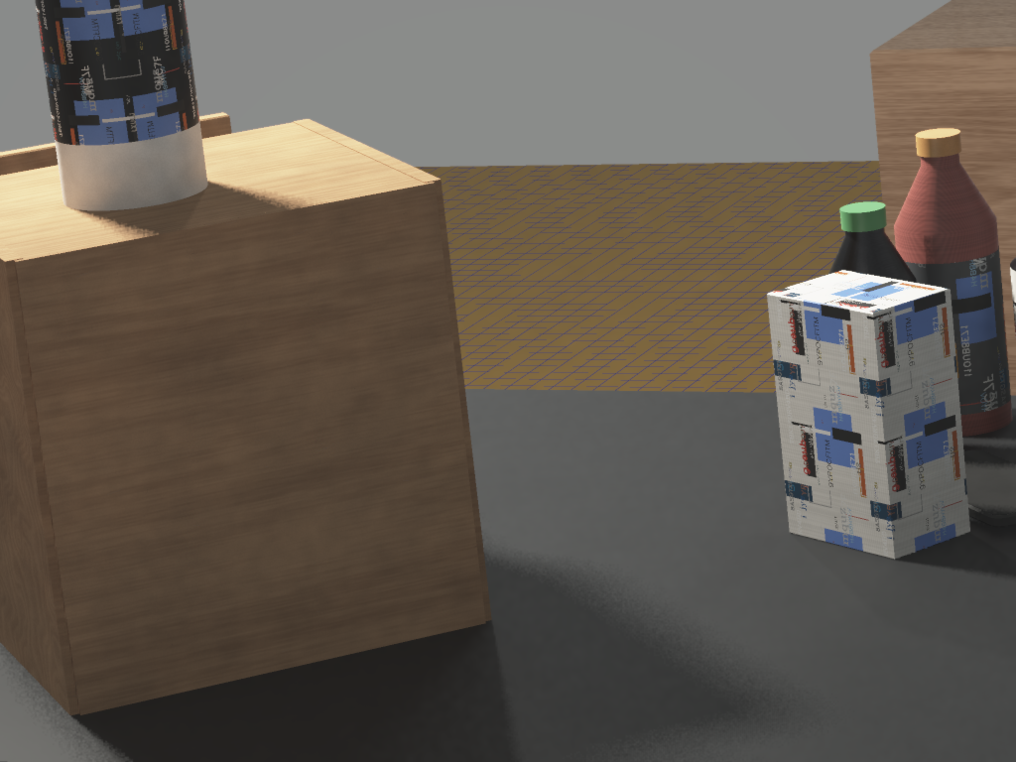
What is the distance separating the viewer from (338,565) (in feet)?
8.03

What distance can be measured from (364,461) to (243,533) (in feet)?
0.28

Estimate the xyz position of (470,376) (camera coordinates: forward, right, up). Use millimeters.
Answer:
(6367, -58, 7)

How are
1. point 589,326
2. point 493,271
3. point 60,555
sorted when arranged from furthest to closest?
1. point 493,271
2. point 589,326
3. point 60,555

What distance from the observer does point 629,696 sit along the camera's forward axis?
7.660ft

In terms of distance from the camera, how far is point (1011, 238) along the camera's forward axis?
513.5cm

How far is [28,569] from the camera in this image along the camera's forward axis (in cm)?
243.8

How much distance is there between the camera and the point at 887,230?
520.1 cm

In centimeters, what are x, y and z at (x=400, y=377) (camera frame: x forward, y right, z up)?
(243.6, -6.4, 0.2)

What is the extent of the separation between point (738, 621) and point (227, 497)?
0.31 meters

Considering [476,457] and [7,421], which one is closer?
[7,421]

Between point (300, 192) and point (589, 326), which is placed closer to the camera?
point (300, 192)

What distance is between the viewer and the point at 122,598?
7.876 feet

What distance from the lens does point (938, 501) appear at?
2537 mm

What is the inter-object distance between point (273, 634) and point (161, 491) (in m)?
0.12

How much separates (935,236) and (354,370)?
49.2 centimetres

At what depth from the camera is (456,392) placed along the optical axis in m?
2.45
